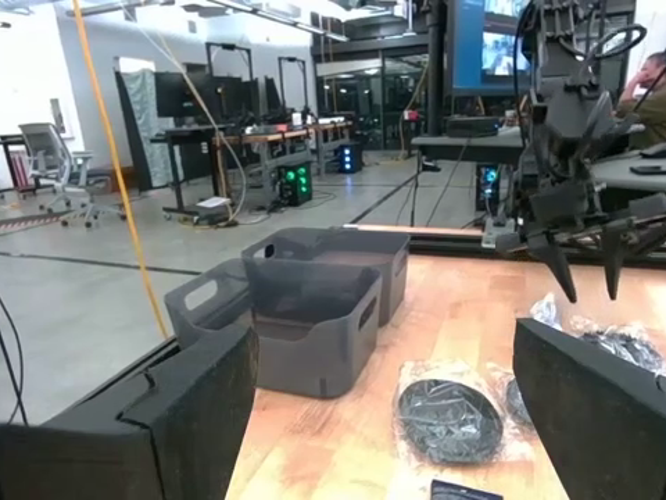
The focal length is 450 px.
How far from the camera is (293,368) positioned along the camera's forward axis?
401 millimetres

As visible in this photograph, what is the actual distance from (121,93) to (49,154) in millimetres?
948

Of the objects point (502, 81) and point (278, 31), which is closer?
point (502, 81)

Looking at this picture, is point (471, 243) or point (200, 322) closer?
point (200, 322)

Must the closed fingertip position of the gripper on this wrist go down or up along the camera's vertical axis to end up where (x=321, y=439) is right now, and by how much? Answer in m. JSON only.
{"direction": "down", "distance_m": 0.132}

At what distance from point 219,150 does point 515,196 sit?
4060mm

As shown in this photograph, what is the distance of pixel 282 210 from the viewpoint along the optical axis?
170.78 inches

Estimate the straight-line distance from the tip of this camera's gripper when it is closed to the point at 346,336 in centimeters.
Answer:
28.5

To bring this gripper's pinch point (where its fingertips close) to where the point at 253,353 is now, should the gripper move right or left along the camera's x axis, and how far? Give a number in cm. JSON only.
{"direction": "left", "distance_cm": 3.0}

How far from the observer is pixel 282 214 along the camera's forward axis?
13.822 ft

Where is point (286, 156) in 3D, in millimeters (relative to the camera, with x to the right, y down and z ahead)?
(-459, -931, 4497)

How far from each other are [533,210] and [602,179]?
72.9cm

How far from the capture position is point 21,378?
6.183 ft

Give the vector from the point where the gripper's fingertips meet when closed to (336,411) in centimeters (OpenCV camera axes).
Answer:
(-1.0, 12.0, 28.0)

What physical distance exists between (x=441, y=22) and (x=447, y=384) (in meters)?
1.10

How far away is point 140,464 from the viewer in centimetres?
5.6

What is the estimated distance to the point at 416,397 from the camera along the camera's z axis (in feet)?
1.25

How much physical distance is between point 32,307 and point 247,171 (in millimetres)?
2416

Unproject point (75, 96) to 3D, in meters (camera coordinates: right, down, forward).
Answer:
(-2.811, -1.676, 4.955)

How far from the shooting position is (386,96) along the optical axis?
5199 millimetres

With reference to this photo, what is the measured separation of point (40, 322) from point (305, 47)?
426.2 centimetres

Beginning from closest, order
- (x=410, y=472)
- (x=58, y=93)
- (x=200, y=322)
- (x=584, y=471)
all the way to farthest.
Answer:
(x=584, y=471) → (x=410, y=472) → (x=200, y=322) → (x=58, y=93)

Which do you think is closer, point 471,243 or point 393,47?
point 471,243

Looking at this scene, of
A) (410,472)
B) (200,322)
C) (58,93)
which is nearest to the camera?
(410,472)

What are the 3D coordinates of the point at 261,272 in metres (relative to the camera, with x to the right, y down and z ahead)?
(-0.085, 0.027, 0.541)

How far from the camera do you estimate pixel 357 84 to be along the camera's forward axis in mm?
5271

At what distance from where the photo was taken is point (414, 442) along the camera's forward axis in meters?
0.34
